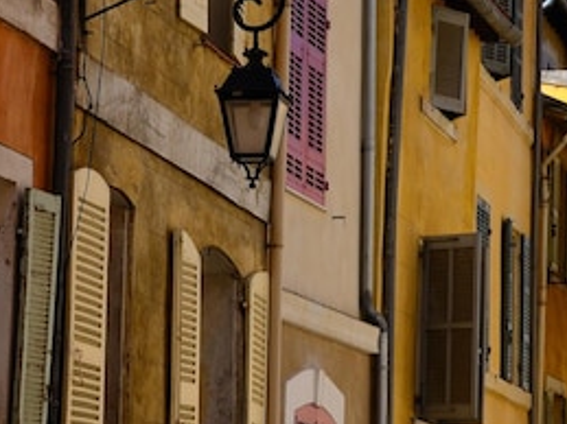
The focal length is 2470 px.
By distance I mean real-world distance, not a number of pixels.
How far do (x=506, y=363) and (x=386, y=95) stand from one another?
4640mm

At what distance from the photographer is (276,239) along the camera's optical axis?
14.7 meters

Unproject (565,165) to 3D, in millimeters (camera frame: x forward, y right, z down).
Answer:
(26204, 2996, -500)

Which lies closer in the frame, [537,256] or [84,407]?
[84,407]

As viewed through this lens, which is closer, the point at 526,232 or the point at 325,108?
the point at 325,108

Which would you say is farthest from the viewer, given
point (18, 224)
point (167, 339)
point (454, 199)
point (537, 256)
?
point (537, 256)

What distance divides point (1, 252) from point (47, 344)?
499 millimetres

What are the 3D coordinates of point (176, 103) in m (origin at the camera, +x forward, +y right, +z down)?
(13.17, -0.57, -0.58)

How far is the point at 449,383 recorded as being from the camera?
18.8 meters

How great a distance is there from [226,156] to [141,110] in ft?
5.12

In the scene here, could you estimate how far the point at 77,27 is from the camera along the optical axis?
11.5m

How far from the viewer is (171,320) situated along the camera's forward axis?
12.8 metres

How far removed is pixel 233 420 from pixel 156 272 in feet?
5.24

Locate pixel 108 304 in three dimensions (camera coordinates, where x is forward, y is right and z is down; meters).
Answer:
(12.16, -0.86, 0.46)

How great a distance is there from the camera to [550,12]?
86.9ft

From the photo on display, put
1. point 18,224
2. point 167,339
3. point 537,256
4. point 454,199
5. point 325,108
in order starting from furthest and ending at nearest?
point 537,256, point 454,199, point 325,108, point 167,339, point 18,224

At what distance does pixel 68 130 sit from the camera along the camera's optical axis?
11220mm

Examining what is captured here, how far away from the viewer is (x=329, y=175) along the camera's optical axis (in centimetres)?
1679

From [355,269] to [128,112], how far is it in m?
5.32

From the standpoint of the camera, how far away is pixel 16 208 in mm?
10826

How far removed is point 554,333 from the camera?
25.4 meters

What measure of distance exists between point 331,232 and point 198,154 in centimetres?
346

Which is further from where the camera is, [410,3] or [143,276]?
[410,3]
